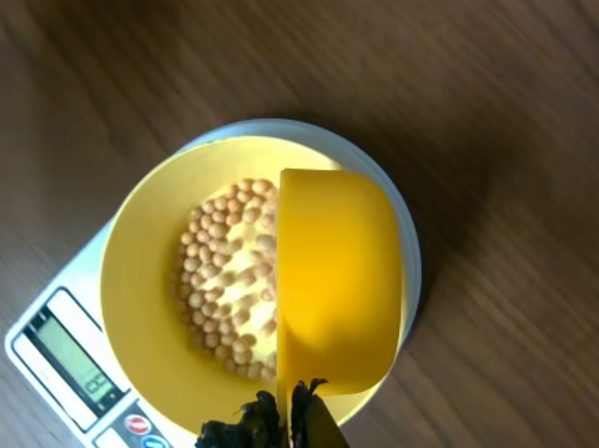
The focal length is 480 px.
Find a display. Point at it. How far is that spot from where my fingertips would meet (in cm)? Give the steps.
Where the fingertips would meet: pixel (269, 439), depth ≈ 9.5 cm
Display: pixel (56, 339), depth ≈ 26.6 cm
Forward = object depth − fingertip depth = 26.6 − 9.5 = 17.1 cm
Right of the fingertips ≈ -11.9 cm
Down from the fingertips ≈ 0.8 cm
Total distance = √(forward² + right² + down²) = √(17.1² + (-11.9)² + 0.8²) = 20.8 cm
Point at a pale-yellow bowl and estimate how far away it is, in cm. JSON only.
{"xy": [181, 382], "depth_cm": 20.7}
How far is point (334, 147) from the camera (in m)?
0.22
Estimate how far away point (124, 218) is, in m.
0.19
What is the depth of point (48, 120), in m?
0.28
